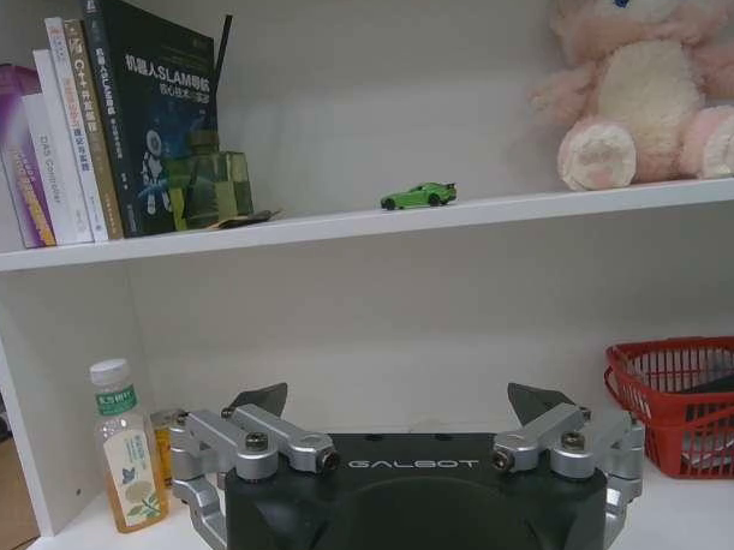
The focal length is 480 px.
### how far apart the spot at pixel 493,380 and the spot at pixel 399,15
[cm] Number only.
53.5

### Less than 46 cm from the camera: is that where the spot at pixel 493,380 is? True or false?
False.

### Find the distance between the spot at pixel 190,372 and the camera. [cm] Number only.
77.7

